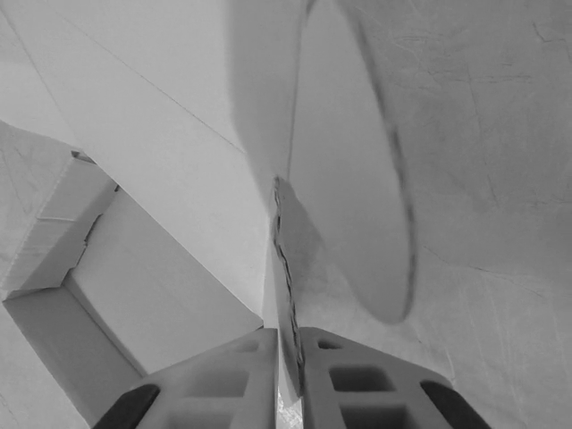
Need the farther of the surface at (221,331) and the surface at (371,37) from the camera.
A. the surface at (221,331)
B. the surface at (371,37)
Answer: A.
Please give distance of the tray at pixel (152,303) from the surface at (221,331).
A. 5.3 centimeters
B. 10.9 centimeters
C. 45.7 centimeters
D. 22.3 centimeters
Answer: A.
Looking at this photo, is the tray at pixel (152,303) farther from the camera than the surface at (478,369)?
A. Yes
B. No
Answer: A.
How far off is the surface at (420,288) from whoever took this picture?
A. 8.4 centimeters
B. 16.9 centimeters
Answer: B.
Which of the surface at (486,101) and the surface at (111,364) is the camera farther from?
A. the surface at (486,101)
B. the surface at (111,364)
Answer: B.
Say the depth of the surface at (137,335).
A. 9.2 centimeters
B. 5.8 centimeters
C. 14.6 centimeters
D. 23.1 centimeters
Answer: D.
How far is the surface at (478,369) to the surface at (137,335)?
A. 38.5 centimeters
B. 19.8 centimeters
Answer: B.
